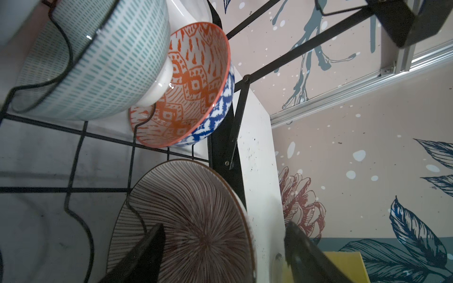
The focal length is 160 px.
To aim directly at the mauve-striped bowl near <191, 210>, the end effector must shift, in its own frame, down.
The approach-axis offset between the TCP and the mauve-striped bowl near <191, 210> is 34 mm.
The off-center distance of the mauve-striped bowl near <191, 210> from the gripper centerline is 28 mm left.
